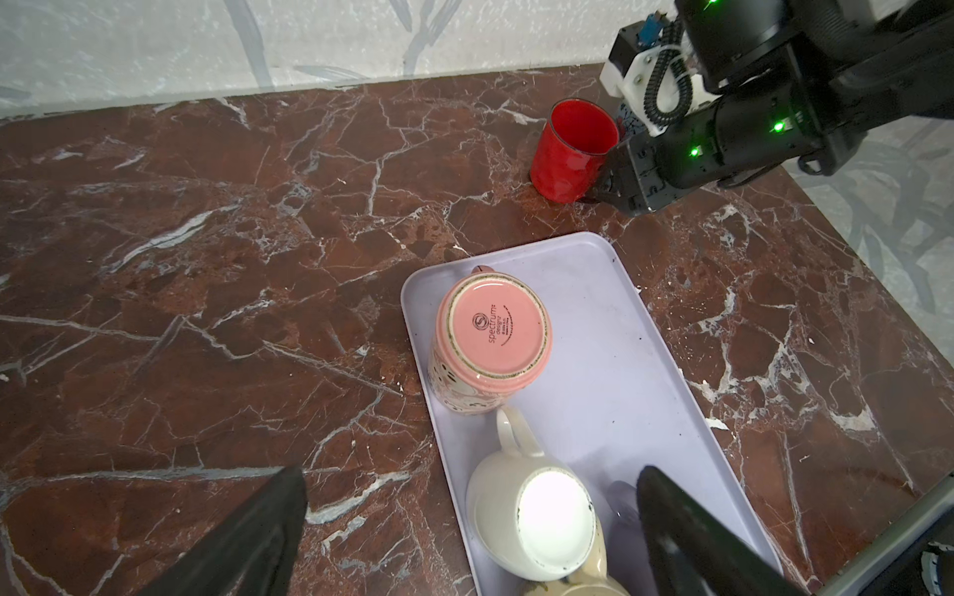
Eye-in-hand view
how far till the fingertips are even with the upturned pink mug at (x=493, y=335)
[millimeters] Roughly 139 millimeters
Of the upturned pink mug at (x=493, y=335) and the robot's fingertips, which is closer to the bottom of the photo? The robot's fingertips
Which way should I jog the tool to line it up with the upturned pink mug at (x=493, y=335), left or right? Right
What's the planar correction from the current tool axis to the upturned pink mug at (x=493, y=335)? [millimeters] 16 millimeters right, 42 millimeters down
